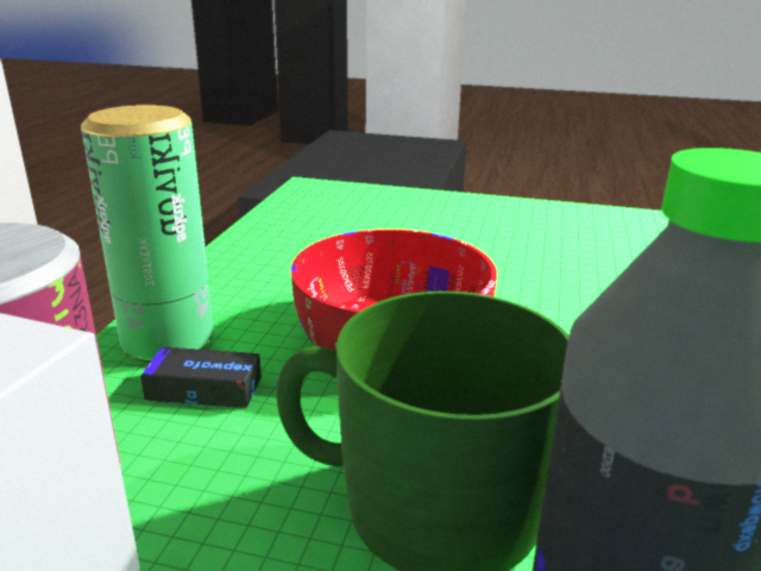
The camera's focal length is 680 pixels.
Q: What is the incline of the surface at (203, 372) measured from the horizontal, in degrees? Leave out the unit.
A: 2
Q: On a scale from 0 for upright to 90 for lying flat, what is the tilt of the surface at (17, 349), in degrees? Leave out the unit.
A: 90
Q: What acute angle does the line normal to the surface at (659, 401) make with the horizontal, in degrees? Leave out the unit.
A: 30
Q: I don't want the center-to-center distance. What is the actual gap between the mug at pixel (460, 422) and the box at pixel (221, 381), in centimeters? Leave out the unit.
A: 5.9
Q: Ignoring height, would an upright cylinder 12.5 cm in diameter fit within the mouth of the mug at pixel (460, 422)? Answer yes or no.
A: No
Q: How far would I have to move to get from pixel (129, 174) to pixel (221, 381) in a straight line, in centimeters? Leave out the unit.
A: 11.1
